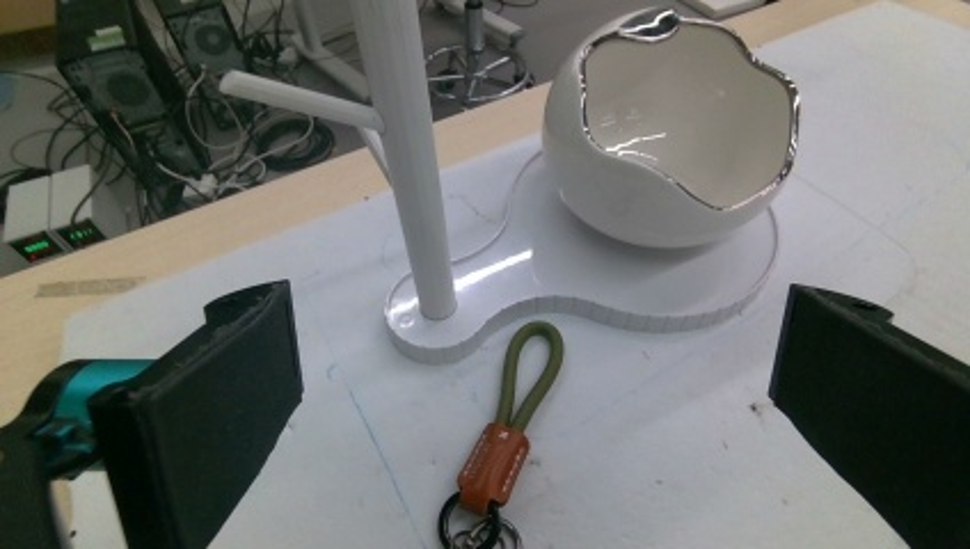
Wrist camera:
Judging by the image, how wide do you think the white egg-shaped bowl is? 12.4 centimetres
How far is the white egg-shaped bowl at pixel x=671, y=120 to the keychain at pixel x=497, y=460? 22.9 centimetres
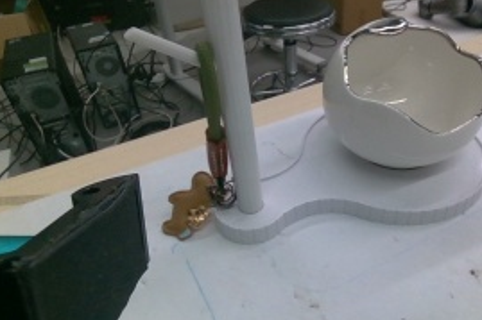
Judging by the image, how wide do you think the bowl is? 12.4 centimetres
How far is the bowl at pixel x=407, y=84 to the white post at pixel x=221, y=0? 21.7 centimetres
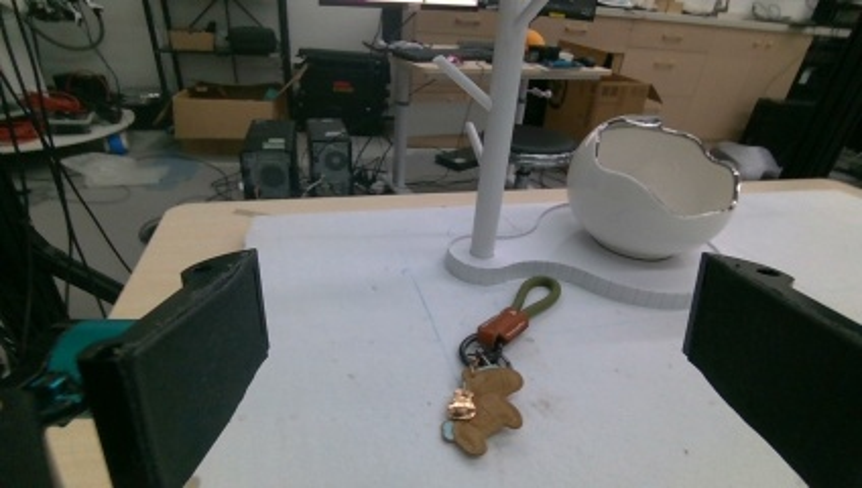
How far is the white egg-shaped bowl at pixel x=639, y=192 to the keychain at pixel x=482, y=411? 20.5 centimetres
